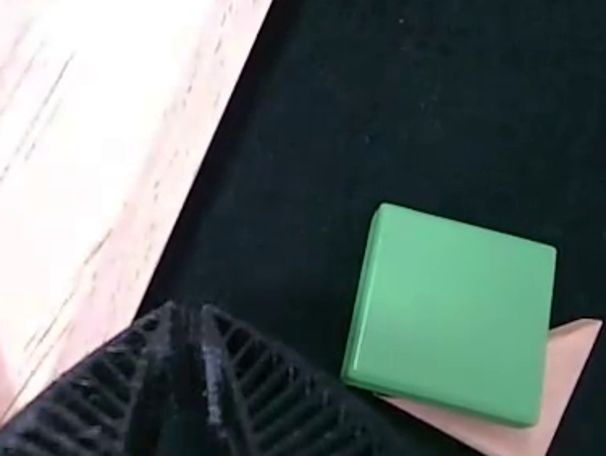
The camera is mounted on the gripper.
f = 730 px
Please tell me the depth of the green square @ (451, 312) as seen from the camera.
1) 14 cm
2) 8 cm
1
What's the distance to the point at (186, 81) from the camera position?
1) 14 cm
2) 8 cm
3) 24 cm
4) 40 cm
1
If I'm looking through this camera, how far away is the tan triangle @ (548, 401)?
1) 15 cm
2) 26 cm
1
Depth to the point at (149, 348), please.
1) 5 cm
2) 12 cm
3) 25 cm
2
